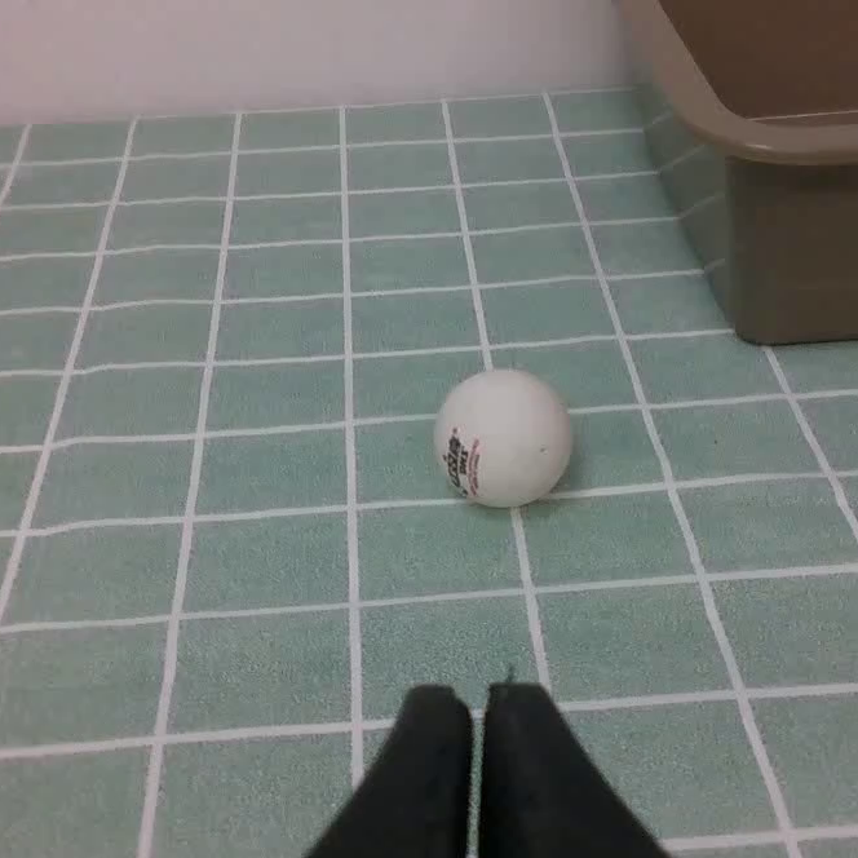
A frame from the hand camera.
Prompt: I'm curious how wide the ball at (x=500, y=424) is. Give it in inches.
Response: 1.5

Prompt: camera to the ball at (x=500, y=424) distance pls
Give it in inches.
Response: 12.4

